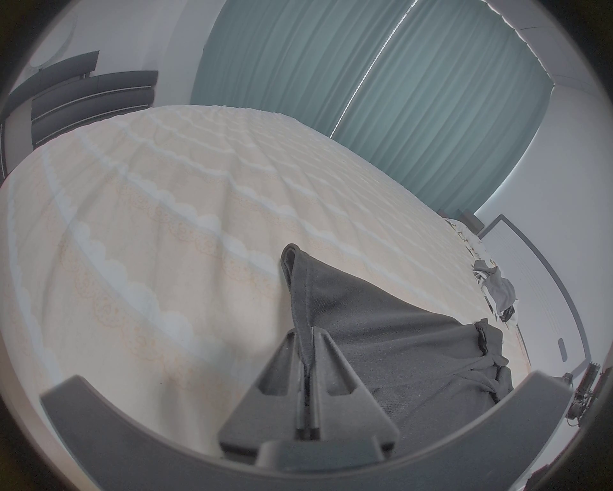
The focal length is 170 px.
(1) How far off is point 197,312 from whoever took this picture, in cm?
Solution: 8.5 centimetres
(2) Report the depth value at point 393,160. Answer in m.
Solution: 1.296 metres
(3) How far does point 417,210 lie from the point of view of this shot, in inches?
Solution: 26.8 inches
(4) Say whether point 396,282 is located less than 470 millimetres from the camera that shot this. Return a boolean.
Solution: true
